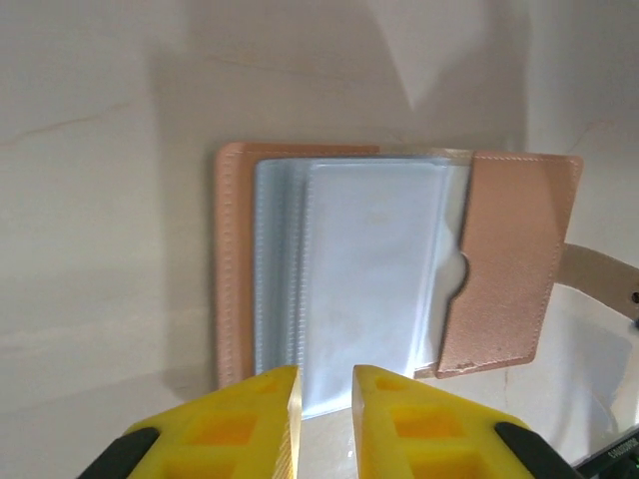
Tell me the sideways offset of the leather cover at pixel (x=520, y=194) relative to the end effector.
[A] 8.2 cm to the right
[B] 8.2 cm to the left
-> [A]
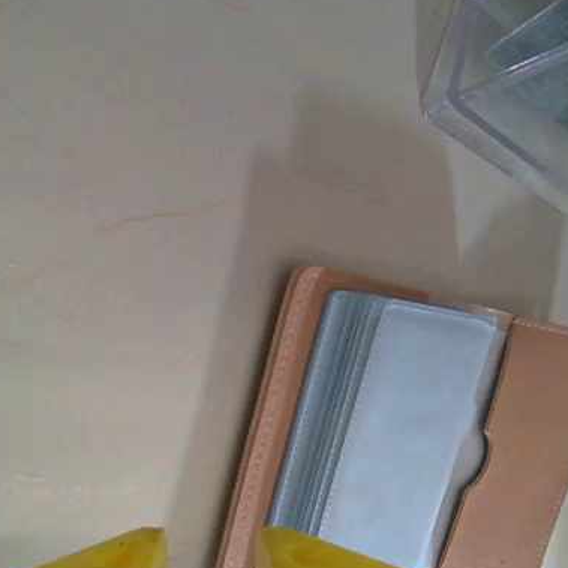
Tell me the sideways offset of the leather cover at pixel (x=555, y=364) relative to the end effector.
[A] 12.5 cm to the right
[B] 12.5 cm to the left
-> [A]
